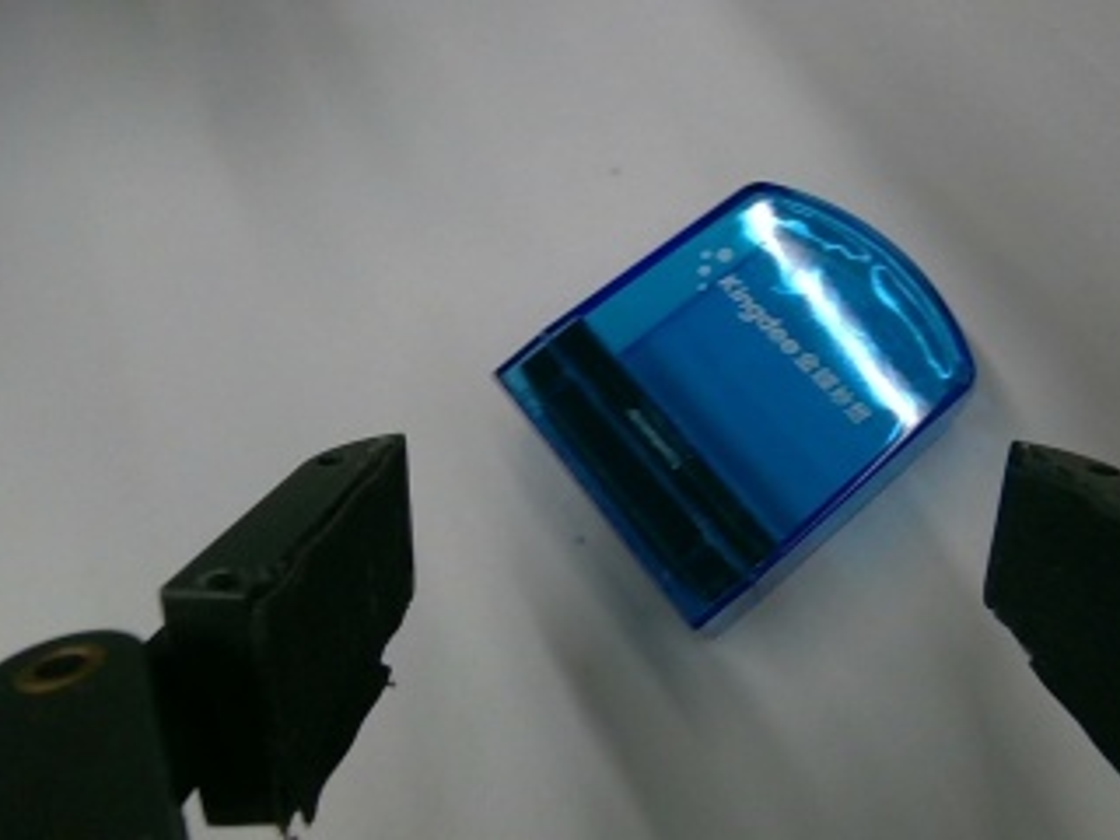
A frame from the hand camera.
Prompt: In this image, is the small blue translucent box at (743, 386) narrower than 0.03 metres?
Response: no

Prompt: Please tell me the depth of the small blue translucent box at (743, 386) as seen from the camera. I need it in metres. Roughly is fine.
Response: 0.11 metres

